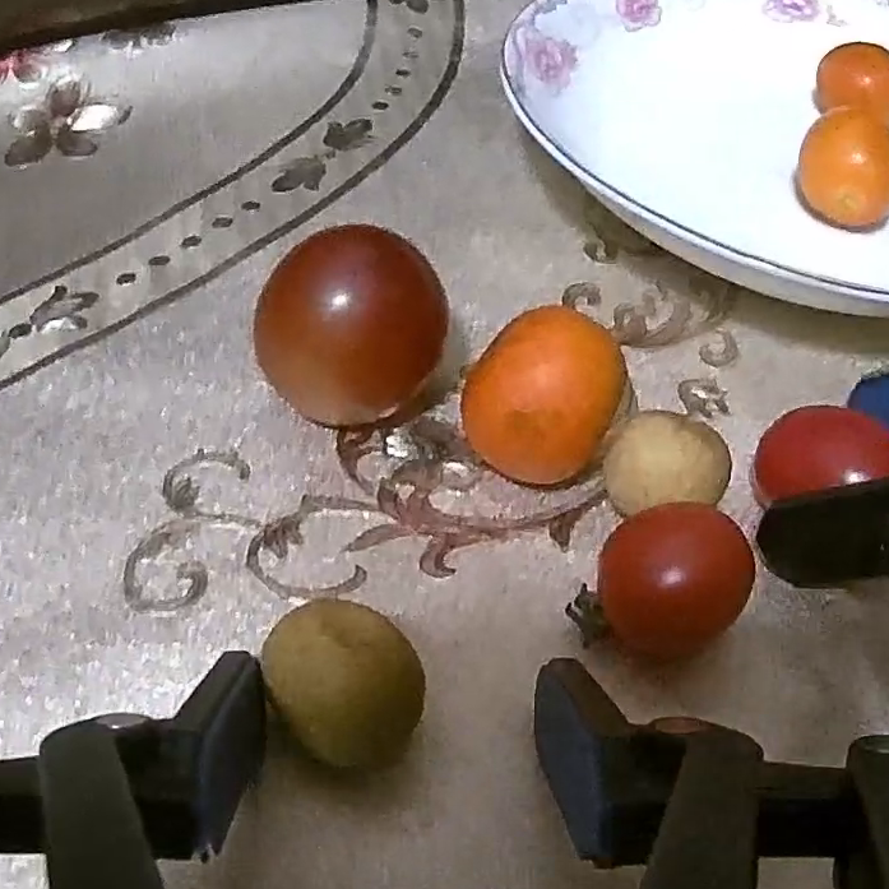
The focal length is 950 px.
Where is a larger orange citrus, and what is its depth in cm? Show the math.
Pixel: (543, 394)
Edges: (503, 476), (584, 314)
Apparent span = √((584 - 503)² + (476 - 314)²) = 181 px
Physical span ≈ 3.5 cm
Depth = focal length · physical span / apparent span = 950 · 3.5 / 181 = 18.4 cm
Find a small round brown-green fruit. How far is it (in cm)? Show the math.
Pixel: (343, 685)
Edges: (298, 606), (393, 764)
Apparent span = √((393 - 298)² + (764 - 606)²) = 184 px
Physical span ≈ 3.0 cm
Depth = focal length · physical span / apparent span = 950 · 3.0 / 184 = 15.5 cm
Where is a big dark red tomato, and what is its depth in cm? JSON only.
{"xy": [350, 323], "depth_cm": 18.2}
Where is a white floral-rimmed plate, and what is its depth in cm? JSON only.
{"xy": [595, 133], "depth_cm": 25.4}
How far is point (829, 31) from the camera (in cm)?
28.6
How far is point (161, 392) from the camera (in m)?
0.211
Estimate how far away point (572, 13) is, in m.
0.274
